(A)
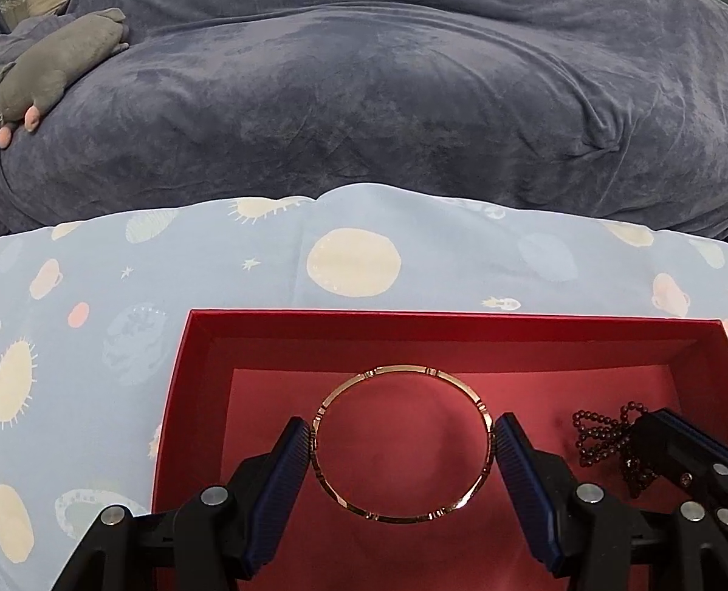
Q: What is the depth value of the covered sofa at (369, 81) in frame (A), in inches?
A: About 20.8 inches.
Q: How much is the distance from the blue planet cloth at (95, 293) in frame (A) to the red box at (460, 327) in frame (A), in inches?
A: 8.8 inches or so.
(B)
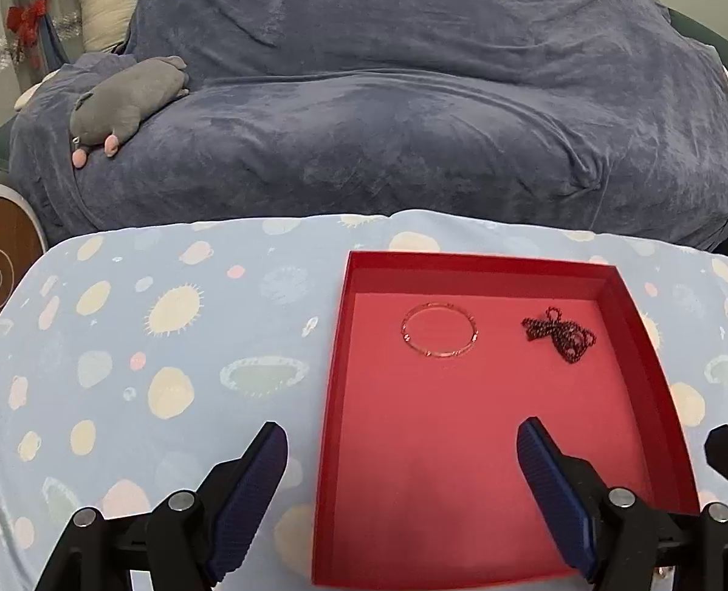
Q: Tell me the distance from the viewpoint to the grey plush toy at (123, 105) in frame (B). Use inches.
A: Roughly 30.0 inches from the viewpoint.
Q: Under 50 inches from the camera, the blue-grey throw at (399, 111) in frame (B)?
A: Yes.
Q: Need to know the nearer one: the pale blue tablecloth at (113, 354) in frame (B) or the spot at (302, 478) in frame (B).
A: The spot at (302, 478) in frame (B) is the nearer one.
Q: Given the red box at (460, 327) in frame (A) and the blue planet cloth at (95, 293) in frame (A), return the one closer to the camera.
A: I'd say the red box.
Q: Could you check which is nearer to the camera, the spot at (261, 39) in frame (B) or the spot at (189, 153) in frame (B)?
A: That's the spot at (189, 153) in frame (B).
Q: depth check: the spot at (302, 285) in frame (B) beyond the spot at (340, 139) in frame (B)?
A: No.
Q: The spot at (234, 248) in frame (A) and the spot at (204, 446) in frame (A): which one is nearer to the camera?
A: The spot at (204, 446) in frame (A) is in front.
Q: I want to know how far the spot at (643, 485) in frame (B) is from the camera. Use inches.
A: It's about 7.6 inches away.
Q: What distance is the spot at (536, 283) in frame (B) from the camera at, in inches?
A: 12.1 inches from the camera.
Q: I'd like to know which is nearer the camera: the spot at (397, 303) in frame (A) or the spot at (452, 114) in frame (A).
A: The spot at (397, 303) in frame (A), it seems.
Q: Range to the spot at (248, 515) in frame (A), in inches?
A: About 2.7 inches from the camera.
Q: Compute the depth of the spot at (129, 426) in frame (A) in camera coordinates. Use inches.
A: 6.0 inches.
